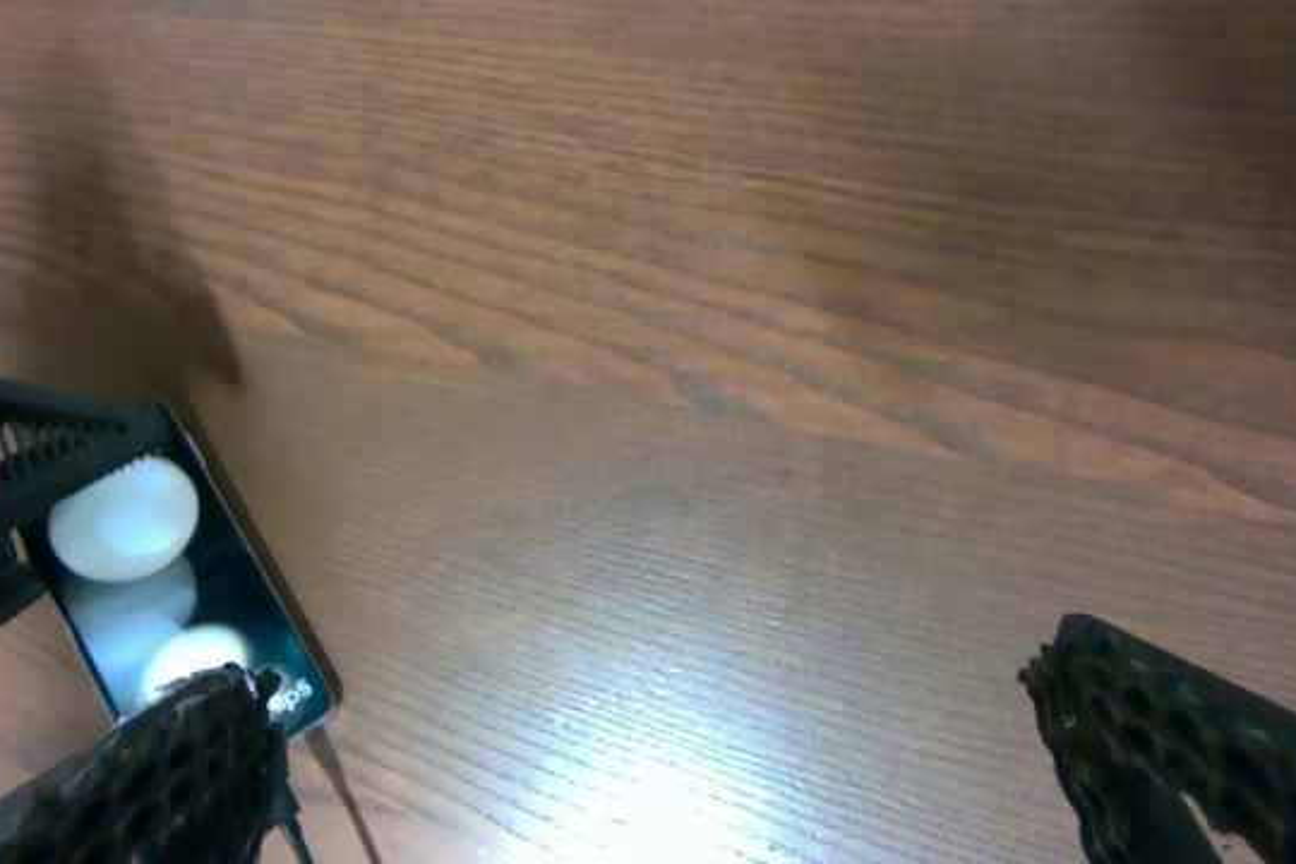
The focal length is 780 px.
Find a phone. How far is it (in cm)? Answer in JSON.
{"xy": [207, 598], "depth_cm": 32.5}
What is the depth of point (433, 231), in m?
0.325
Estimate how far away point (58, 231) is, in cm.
38.3
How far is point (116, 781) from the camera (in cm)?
6.9
